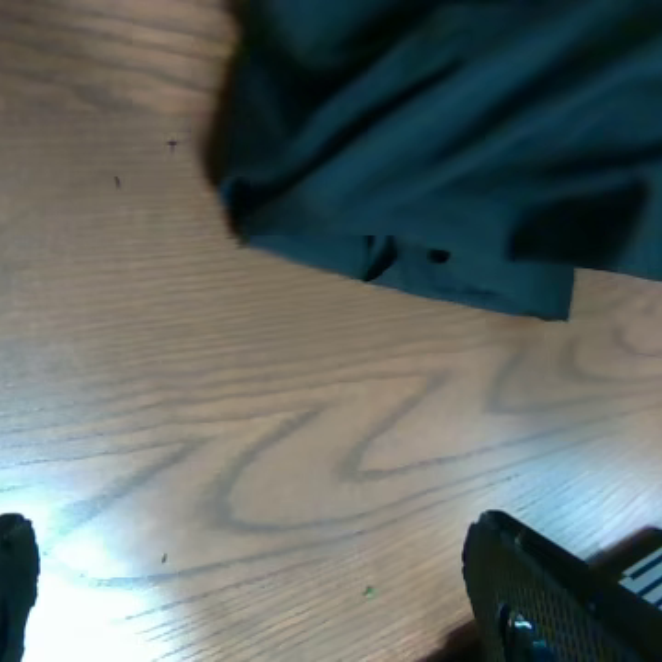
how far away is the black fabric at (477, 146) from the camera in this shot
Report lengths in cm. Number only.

32.0

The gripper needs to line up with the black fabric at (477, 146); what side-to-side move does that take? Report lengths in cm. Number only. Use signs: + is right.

12.0

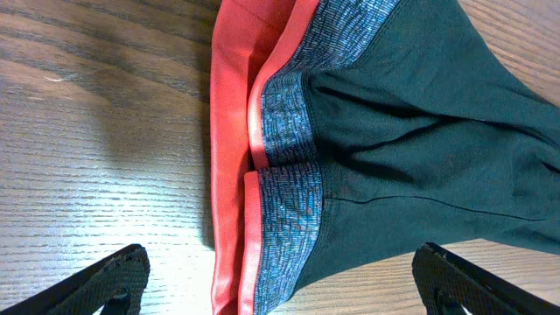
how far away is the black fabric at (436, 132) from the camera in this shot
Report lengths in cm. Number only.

22.6

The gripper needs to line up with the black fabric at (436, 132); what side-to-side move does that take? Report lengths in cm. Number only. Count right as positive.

12.4

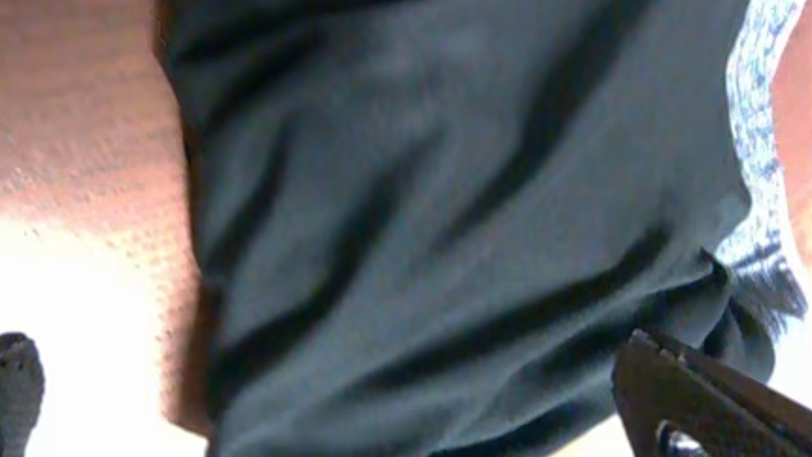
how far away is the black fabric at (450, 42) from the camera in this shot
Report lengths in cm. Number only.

18.5

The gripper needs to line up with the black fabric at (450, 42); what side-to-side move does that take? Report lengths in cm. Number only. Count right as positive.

3.6

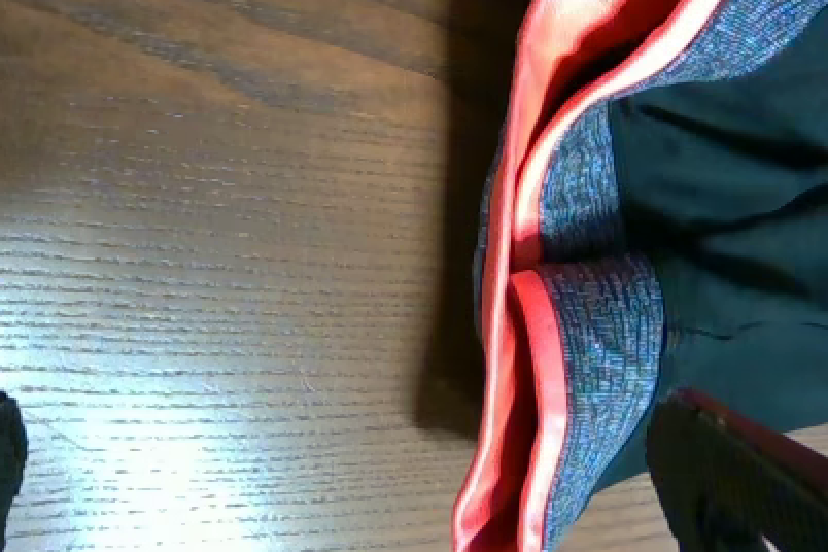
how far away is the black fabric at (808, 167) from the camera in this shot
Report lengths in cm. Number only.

24.1

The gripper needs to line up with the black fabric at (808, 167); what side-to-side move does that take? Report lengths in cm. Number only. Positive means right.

17.1

